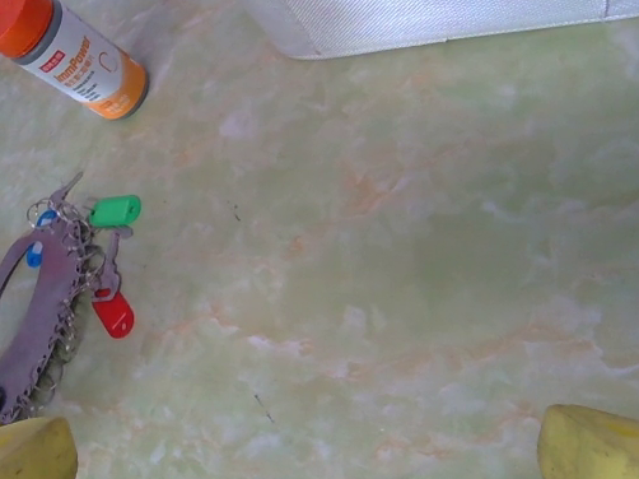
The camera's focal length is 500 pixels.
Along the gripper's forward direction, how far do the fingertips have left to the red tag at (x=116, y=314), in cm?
22.0 centimetres.

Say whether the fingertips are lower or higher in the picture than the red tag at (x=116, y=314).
Lower.

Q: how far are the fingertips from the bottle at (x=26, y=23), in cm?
32.9 centimetres.

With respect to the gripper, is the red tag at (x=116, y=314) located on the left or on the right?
Left.

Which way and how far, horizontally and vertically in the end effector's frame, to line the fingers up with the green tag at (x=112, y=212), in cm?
13.8 centimetres to the left; 6.2 centimetres down.

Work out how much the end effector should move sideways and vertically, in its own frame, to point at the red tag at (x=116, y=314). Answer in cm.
12.6 centimetres to the left; 11.6 centimetres down.

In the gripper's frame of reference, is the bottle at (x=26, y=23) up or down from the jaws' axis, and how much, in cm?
6.7 centimetres up.

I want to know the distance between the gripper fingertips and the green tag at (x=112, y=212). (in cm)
31.3 centimetres.

